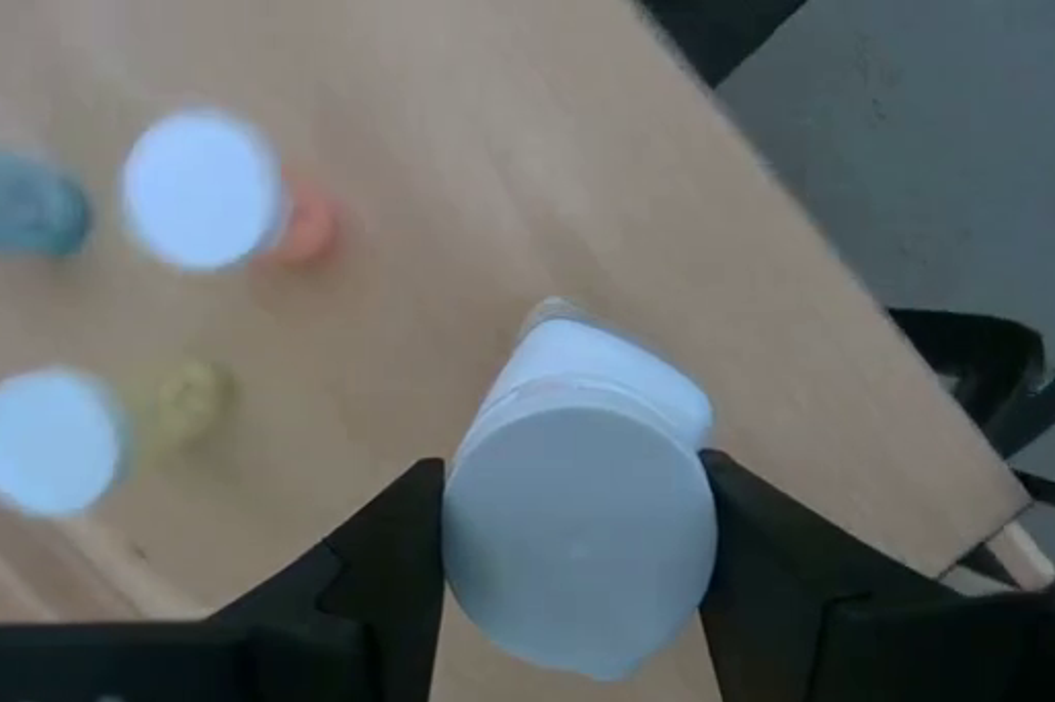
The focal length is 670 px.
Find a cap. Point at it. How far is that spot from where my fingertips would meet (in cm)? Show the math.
Where the fingertips would meet: pixel (553, 489), depth ≈ 10.9 cm
Cap: pixel (48, 419), depth ≈ 11.5 cm
Forward = object depth - fingertip depth = 11.5 - 10.9 = 0.6 cm
Right of the fingertips ≈ -8.7 cm
Down from the fingertips ≈ -1.1 cm
Straight-line distance = √(forward² + right² + down²) = √(0.6² + (-8.7)² + (-1.1)²) = 8.8 cm
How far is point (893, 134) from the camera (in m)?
1.04
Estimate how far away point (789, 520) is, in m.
0.08
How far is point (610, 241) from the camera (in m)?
0.17
